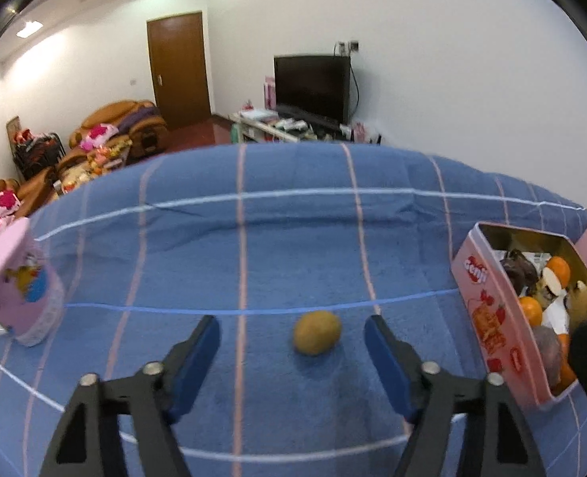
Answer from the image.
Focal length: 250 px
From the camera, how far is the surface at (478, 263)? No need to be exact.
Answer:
Its depth is about 0.14 meters.
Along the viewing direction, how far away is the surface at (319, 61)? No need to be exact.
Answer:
Close to 1.20 meters.
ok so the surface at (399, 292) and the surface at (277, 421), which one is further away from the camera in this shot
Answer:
Probably the surface at (399, 292).
